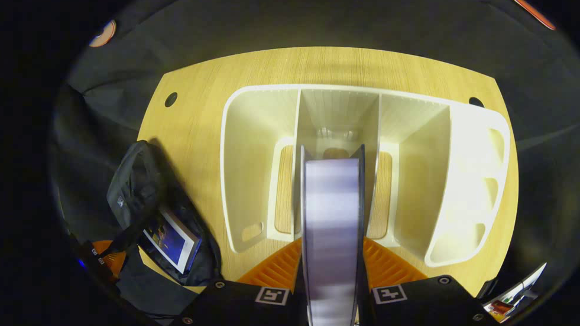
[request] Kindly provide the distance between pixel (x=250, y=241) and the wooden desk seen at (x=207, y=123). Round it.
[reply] 12in
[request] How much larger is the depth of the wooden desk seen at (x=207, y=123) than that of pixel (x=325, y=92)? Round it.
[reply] 10in
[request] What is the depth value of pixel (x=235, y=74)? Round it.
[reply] 17in
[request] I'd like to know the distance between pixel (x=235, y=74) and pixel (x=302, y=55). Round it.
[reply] 7in
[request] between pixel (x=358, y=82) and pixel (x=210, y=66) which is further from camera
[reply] Pixel (x=210, y=66)
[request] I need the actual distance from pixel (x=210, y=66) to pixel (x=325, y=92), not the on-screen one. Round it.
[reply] 19in
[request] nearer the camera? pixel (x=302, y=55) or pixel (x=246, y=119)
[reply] Pixel (x=246, y=119)
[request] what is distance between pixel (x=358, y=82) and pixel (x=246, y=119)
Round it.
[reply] 10in
